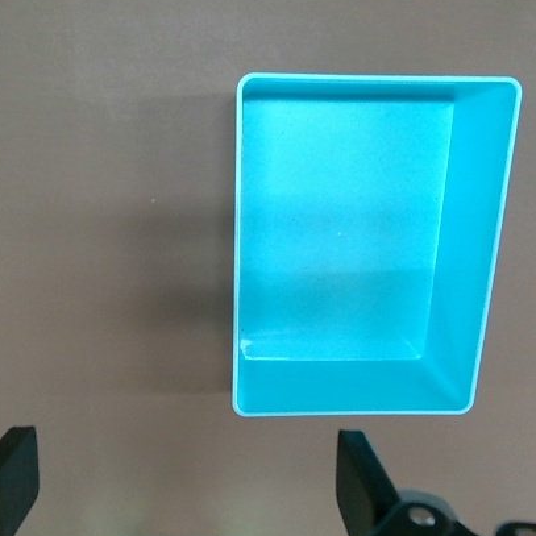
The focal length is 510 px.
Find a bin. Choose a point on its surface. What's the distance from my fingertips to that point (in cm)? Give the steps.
Where the fingertips would meet: at (192, 443), depth ≈ 16.4 cm
Bin: at (476, 236), depth ≈ 48.8 cm
Ahead = object depth - fingertip depth = 48.8 - 16.4 = 32.4 cm
Right of the fingertips ≈ 25.2 cm
Down from the fingertips ≈ -8.0 cm
Distance = √(ahead² + right² + down²) = √(32.4² + 25.2² + (-8.0)²) = 41.8 cm
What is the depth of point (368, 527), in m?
0.118
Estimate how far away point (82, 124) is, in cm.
52.1
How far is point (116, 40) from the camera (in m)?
0.501
